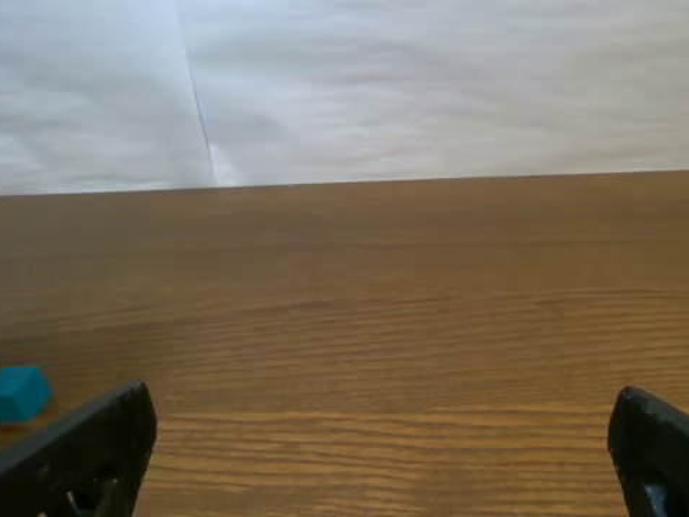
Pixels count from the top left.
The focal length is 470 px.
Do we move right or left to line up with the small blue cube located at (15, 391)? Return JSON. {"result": "left"}
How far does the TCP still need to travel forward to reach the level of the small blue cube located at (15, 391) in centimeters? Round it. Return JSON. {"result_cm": 15}
